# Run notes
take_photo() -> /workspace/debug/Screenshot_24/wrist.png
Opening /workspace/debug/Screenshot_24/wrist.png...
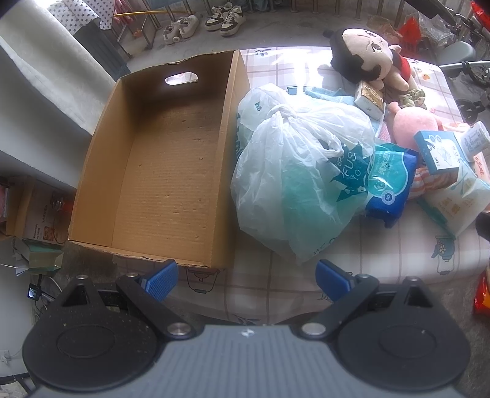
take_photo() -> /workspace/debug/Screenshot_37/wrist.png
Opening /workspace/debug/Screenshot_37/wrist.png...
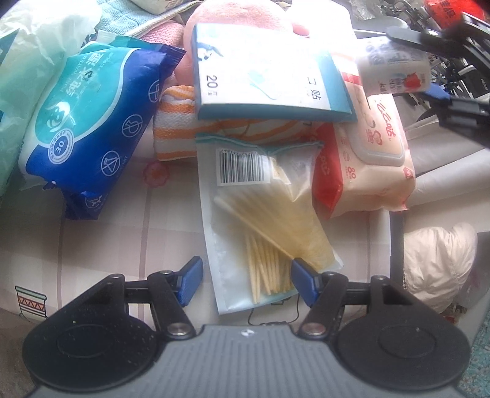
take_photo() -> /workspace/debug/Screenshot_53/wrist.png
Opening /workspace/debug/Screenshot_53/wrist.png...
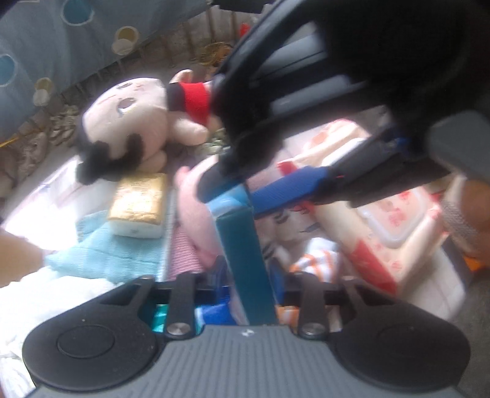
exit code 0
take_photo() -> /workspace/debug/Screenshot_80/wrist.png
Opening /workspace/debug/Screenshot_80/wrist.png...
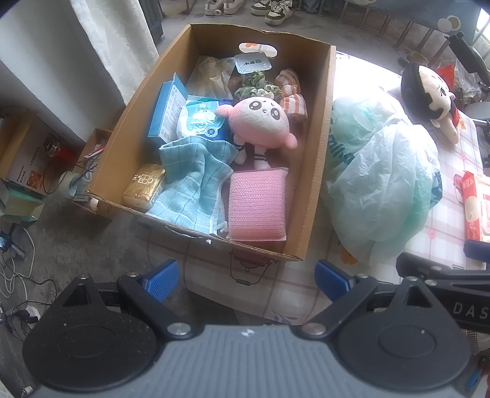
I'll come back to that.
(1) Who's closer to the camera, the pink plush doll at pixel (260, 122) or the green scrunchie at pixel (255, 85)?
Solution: The pink plush doll.
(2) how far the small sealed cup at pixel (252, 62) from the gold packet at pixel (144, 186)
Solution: 11.4 inches.
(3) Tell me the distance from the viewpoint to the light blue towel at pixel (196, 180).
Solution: 12.7 inches.
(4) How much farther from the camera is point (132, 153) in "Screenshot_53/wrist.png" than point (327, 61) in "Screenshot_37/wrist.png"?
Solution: 1.2 inches.
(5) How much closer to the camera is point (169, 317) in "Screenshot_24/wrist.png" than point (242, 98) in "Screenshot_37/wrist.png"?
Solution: 3.5 inches.
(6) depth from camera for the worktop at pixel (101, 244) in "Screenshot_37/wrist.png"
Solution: 7.5 inches.
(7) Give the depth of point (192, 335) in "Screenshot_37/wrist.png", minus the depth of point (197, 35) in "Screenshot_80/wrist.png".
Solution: -11.7 inches.
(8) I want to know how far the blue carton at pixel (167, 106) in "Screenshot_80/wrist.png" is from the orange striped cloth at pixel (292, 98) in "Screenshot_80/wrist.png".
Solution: 8.3 inches.
